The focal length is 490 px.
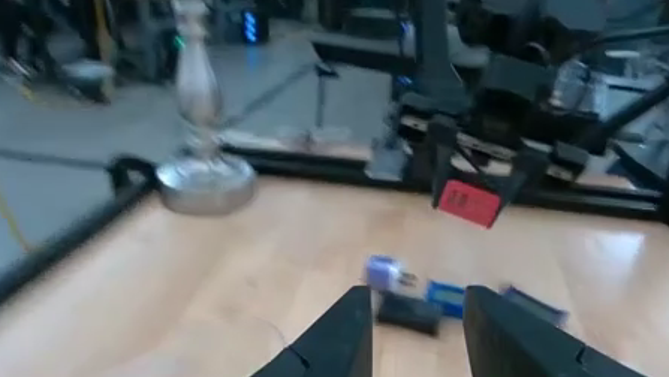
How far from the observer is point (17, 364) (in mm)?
391

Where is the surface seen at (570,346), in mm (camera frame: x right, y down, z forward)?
(36, 24, 71)

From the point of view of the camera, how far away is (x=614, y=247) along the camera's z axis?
1.925 ft

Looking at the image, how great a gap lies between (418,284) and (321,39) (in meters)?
0.839

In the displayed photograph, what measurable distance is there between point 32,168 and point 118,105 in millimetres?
1292

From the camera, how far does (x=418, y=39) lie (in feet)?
2.219

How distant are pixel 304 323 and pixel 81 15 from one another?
4.606 m

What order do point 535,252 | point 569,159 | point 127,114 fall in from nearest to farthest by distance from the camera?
1. point 569,159
2. point 535,252
3. point 127,114

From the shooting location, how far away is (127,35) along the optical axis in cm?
455.8

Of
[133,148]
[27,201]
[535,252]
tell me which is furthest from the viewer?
[133,148]

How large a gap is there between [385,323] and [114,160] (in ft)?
1.560

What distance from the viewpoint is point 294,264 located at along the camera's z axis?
535 millimetres

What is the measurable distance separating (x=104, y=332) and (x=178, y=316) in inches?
2.43

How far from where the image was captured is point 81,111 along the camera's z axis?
380.0 centimetres

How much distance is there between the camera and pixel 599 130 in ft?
2.115

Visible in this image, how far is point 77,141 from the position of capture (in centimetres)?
323.2

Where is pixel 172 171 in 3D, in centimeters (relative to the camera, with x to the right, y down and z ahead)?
(-21.3, -2.2, 66.5)

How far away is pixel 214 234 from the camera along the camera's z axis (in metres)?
0.589

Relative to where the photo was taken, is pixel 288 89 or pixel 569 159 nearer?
pixel 569 159

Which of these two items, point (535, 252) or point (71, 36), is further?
point (71, 36)

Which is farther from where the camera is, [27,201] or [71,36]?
[71,36]

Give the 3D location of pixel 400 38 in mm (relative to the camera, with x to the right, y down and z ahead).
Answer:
(157, -352, 1154)

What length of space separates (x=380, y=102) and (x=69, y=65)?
2.525 meters
